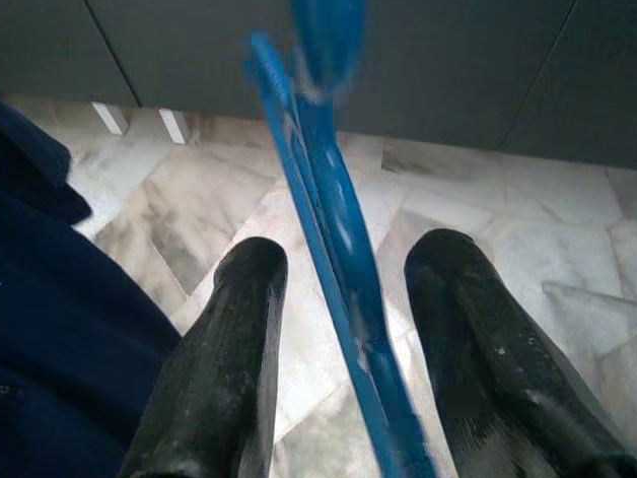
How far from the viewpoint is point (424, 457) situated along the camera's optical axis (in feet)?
0.27

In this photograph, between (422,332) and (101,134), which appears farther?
(101,134)

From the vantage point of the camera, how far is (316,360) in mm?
774

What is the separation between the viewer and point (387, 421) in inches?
3.15

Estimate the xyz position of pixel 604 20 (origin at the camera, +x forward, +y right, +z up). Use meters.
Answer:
(0.496, 0.346, 0.265)

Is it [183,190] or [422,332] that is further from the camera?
[183,190]

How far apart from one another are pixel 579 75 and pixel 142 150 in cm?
93.4

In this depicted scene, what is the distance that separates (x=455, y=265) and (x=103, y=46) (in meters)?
0.85

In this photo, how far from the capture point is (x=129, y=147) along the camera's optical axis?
1042 millimetres

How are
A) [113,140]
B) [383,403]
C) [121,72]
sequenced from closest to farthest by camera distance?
[383,403], [121,72], [113,140]

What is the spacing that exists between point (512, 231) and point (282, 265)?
35.27 inches

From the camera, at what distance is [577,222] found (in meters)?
0.89

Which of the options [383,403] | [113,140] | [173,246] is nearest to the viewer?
[383,403]

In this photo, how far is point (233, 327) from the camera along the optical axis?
0.214 feet

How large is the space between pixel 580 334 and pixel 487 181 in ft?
1.24

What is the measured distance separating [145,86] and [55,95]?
0.25 metres

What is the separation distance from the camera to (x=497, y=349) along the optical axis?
0.06m

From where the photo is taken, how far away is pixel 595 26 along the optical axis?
50.3 cm

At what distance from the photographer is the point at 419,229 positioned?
90.0 centimetres

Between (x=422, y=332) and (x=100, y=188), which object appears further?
(x=100, y=188)

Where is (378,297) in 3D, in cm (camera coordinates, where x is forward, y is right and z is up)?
(10.1, 1.5, -1.5)

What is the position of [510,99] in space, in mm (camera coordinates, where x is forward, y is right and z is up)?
(625, 295, 213)

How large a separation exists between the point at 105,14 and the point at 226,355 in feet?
2.61
